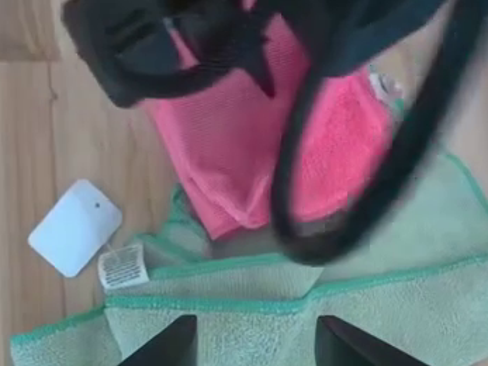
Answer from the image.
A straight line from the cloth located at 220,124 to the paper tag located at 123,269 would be 10 centimeters long.
